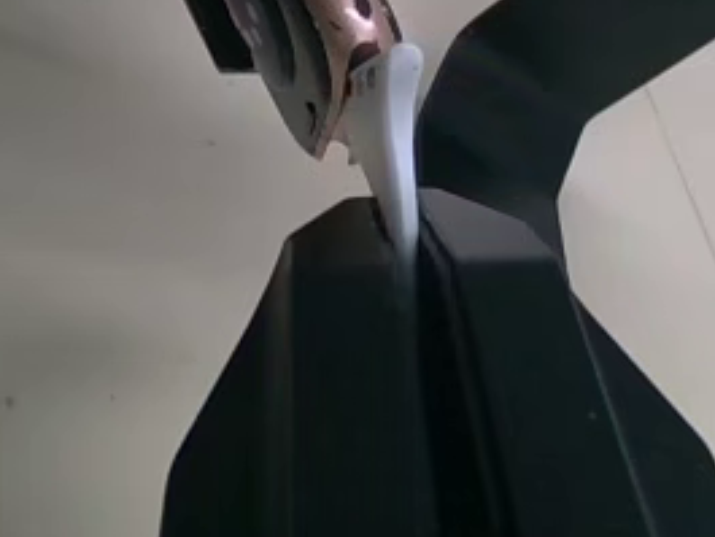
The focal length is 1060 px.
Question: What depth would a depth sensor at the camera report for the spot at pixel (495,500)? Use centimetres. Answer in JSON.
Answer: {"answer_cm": 6}

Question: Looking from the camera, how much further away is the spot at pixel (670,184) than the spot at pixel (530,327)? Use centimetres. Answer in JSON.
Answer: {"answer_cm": 30}

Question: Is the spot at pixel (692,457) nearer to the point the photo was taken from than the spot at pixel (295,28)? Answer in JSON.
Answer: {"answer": true}

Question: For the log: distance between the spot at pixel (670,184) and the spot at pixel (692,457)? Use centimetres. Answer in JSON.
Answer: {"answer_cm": 32}

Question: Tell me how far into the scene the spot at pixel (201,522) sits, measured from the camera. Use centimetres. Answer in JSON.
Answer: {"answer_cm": 7}

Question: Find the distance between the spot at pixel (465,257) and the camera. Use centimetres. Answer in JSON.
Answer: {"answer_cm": 8}

